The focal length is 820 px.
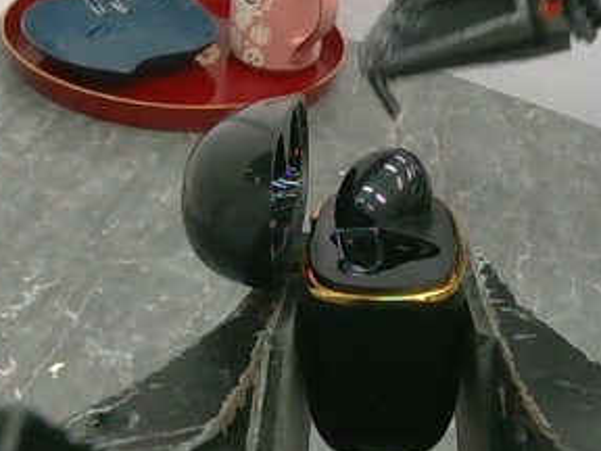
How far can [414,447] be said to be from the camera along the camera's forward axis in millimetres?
121

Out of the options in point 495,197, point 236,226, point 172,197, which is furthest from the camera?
point 495,197

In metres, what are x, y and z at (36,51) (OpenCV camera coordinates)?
(-0.214, -0.143, 0.686)

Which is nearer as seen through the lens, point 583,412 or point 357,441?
point 583,412

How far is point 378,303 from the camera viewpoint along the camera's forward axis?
4.37 inches

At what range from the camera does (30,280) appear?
19.80 inches

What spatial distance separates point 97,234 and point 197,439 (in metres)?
0.486

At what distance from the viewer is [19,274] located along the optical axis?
19.96 inches

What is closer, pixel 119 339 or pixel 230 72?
pixel 119 339

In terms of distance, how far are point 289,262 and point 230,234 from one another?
0.013m

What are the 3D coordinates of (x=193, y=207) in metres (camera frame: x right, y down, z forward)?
(-0.014, -0.002, 0.108)

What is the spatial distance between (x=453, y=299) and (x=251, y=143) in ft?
0.114

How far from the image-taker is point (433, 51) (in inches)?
13.23

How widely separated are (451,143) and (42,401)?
0.397m

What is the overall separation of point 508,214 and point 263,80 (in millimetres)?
255

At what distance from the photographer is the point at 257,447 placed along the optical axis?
0.260 ft

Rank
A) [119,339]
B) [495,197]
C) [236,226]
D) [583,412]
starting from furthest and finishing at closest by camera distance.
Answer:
[495,197]
[119,339]
[236,226]
[583,412]

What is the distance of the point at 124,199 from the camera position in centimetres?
57.8

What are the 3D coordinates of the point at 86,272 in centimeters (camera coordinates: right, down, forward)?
(-12.8, 2.7, 51.4)

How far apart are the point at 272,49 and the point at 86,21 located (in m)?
0.165

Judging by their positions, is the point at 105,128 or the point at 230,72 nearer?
the point at 105,128

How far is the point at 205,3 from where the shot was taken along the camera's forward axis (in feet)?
2.758

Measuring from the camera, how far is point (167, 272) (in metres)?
0.521
